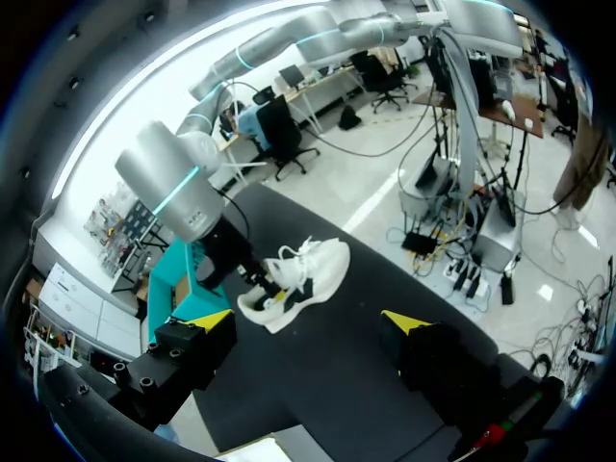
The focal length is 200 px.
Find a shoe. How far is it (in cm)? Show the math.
Position in the image: (311, 276)
Edges: (242, 313), (348, 246)
Size in pixels = sqrt((348 - 242)**2 + (313 - 246)**2) = 125 px
Physical size ~ 27.8 cm
Depth = focal length * physical size / size in pixels = 200 * 27.8 / 125 = 44.5 cm
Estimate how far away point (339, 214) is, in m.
1.70
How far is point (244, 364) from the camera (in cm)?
43.4
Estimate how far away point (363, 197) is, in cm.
167.7
